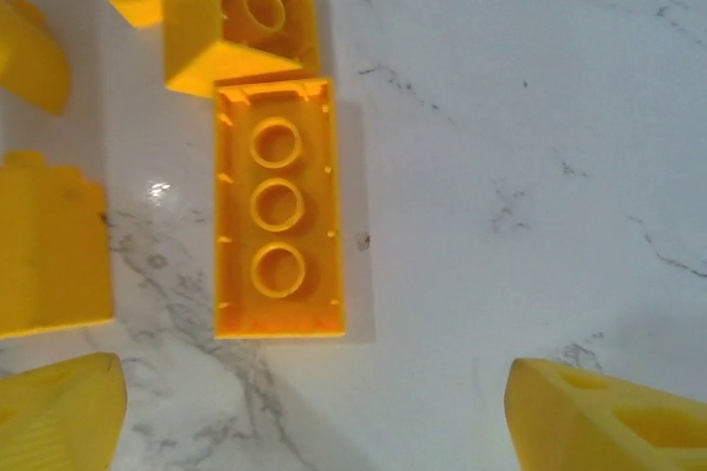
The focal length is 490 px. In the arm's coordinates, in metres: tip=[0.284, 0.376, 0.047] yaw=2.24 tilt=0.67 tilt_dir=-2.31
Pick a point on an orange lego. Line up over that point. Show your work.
Orange lego: at (278, 206)
Going straight down, the gripper lands at: (332, 363)
Gap right in the picture ≈ -0.012 m
Gap up in the picture ≈ 0.039 m
Picture right, in the arm's axes = (cos(yaw), sin(yaw)) = (cos(2.24), sin(2.24)) = (-0.620, 0.784)
Picture up, in the arm's axes = (-sin(yaw), cos(yaw)) = (-0.784, -0.620)
Move = gap right · picture right + gap up · picture up = -0.012 · (-0.620, 0.784) + 0.039 · (-0.784, -0.620) = (-0.023, -0.034) m
Goal = tip + move = (0.284, 0.376) + (-0.023, -0.034) = (0.261, 0.342) m
Length of the move = √((-0.023)² + (-0.034)²) = 0.041 m
Lined up to begin with (within 0.02 m)? 0.041 ≥ 0.02, so no
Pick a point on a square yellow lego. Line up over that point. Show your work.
Square yellow lego: at (15, 258)
Going straight down, the gripper lands at: (332, 363)
Gap right in the picture ≈ -0.067 m
Gap up in the picture ≈ 0.025 m
Picture right, in the arm's axes = (cos(yaw), sin(yaw)) = (cos(2.24), sin(2.24)) = (-0.620, 0.784)
Picture up, in the arm's axes = (-sin(yaw), cos(yaw)) = (-0.784, -0.620)
Move = gap right · picture right + gap up · picture up = -0.067 · (-0.620, 0.784) + 0.025 · (-0.784, -0.620) = (0.022, -0.068) m
Goal = tip + move = (0.284, 0.376) + (0.022, -0.068) = (0.306, 0.308) m
Length of the move = √(0.022² + (-0.068)²) = 0.071 m
Lined up to begin with (within 0.02 m)? 0.071 ≥ 0.02, so no
